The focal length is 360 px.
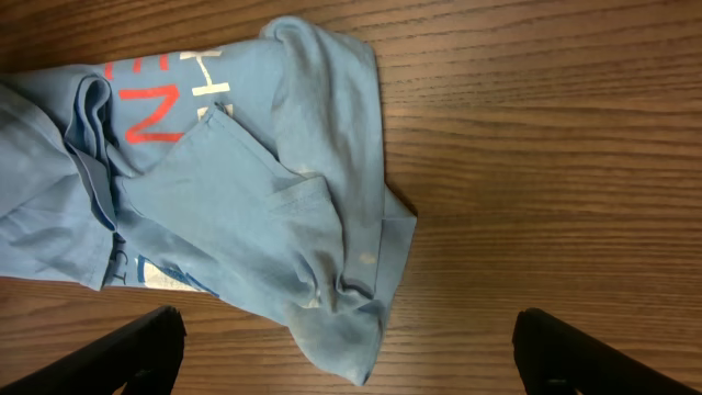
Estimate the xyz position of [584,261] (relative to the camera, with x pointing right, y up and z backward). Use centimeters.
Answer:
(16.2, -4.5, -24.2)

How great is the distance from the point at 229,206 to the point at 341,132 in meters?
0.09

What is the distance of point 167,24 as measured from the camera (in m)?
0.26

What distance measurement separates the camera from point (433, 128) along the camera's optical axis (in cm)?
24.0

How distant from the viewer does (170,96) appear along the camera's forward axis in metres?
0.26

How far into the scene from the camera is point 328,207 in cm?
21.9

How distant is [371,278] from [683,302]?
8.26 inches

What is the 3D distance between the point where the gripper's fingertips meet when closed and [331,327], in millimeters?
168

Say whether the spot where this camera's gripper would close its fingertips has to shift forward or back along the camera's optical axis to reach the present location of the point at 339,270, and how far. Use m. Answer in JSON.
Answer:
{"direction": "forward", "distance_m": 0.147}

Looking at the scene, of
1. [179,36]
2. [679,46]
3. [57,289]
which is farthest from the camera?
[57,289]

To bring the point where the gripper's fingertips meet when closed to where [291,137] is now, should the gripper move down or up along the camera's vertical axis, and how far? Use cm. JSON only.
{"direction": "up", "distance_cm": 6.9}

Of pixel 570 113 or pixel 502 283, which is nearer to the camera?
pixel 570 113

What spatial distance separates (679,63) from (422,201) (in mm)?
171

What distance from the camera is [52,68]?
0.893 feet

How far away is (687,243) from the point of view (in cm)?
22.9

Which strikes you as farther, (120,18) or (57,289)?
(57,289)

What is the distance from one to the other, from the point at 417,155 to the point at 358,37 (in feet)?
0.29

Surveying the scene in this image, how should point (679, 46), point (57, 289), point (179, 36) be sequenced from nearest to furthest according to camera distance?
point (679, 46) < point (179, 36) < point (57, 289)

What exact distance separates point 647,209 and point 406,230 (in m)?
0.16

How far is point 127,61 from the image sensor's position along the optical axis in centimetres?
25.7

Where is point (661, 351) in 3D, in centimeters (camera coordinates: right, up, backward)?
(21.9, -10.8, -24.6)

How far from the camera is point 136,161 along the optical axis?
26.7cm

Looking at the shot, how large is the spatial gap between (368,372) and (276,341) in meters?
0.09

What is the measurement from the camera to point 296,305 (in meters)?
0.25

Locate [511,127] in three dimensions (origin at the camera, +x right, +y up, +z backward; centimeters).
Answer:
(10.7, 4.5, -23.2)

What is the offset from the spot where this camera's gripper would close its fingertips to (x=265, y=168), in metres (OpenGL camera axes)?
(-0.053, 0.053, -0.136)

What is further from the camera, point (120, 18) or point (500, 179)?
point (120, 18)
